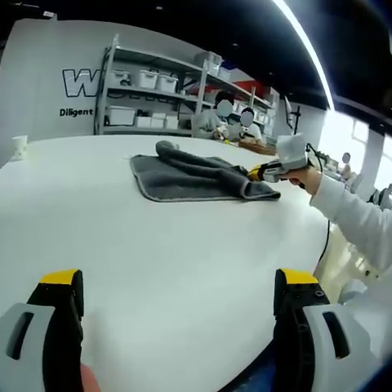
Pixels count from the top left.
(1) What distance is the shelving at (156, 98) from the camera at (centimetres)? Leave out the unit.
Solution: 263.3
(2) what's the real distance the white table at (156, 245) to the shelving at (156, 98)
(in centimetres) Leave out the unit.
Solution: 306.1
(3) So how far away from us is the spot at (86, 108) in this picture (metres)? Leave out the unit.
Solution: 1.933
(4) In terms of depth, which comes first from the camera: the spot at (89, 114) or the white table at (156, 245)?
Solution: white table at (156, 245)
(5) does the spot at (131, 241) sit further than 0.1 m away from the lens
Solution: yes
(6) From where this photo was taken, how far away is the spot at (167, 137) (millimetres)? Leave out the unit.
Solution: 1188
